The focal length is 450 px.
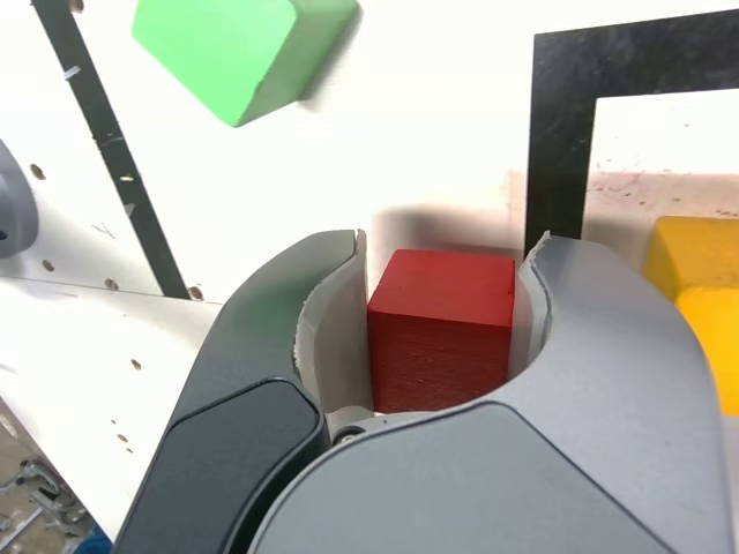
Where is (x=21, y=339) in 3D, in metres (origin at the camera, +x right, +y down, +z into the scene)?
(-0.269, 0.049, 0.348)

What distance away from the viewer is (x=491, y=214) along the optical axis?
15.8 cm

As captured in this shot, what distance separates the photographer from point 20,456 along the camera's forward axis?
8.223 ft

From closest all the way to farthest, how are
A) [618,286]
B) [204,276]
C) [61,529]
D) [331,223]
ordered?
[618,286], [331,223], [204,276], [61,529]

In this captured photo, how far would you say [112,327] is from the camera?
0.950 feet

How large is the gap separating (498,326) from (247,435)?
69 millimetres

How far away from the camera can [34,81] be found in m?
0.202

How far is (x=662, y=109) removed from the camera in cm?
12.4

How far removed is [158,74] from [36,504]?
3.425 meters

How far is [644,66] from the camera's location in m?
0.120

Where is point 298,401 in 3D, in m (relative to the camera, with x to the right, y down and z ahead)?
(-0.011, 0.019, 0.071)

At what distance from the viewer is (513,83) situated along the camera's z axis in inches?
5.27

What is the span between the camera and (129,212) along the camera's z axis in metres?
0.225

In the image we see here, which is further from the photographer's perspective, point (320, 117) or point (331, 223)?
point (331, 223)

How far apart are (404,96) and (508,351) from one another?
0.289 ft

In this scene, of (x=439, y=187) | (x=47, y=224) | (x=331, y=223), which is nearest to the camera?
(x=439, y=187)

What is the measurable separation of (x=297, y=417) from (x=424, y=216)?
113mm

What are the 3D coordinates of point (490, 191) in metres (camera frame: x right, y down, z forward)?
(0.042, -0.030, 0.154)

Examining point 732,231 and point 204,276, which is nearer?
point 732,231

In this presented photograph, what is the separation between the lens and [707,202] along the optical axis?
5.19 inches

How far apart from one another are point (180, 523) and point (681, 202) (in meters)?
0.151

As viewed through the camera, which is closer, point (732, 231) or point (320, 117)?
point (732, 231)

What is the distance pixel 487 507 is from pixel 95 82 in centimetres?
22.0
